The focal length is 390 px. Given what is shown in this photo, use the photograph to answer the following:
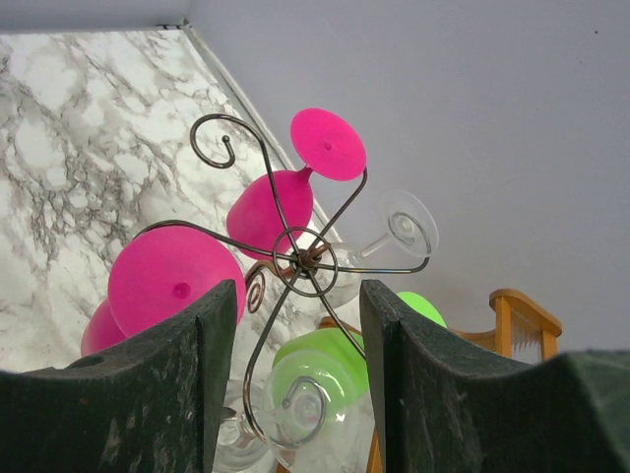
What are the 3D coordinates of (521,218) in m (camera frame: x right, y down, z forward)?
(0.287, -0.028, 0.541)

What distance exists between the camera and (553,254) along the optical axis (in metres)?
0.53

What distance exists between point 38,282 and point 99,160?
201mm

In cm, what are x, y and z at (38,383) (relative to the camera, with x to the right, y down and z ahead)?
(-3.0, 1.6, 4.2)

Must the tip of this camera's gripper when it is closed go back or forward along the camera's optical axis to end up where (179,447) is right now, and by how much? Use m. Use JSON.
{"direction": "back", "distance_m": 0.067}

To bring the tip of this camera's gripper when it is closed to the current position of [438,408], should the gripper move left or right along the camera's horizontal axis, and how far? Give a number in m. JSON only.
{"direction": "right", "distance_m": 0.026}

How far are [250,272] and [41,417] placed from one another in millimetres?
342

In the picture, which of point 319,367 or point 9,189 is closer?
point 319,367

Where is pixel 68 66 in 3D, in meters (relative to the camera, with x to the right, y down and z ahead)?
(-0.397, -0.274, 0.611)

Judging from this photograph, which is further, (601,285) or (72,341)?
(601,285)

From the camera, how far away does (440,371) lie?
63 millimetres

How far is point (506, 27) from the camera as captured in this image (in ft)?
1.53

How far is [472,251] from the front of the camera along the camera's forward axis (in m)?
0.61

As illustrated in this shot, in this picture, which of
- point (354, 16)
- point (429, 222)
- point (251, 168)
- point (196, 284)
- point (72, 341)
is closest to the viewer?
point (196, 284)

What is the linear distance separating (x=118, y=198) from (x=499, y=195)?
1.807 feet

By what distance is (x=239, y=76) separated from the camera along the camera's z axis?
791 millimetres

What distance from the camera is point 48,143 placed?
543 mm

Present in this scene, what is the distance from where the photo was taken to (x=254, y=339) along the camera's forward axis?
1.917 ft

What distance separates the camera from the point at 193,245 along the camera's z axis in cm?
22.9

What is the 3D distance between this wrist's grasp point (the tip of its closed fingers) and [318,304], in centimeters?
53.4

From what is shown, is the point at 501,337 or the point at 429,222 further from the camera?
the point at 501,337

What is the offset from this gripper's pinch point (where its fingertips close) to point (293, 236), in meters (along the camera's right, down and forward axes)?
(-0.011, -0.019, 0.151)

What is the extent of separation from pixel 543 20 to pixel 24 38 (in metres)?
0.73

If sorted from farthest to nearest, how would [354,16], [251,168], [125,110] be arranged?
[251,168]
[125,110]
[354,16]

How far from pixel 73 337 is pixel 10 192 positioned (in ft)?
0.68

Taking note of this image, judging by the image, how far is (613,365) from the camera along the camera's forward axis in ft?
0.11

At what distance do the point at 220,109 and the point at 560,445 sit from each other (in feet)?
2.58
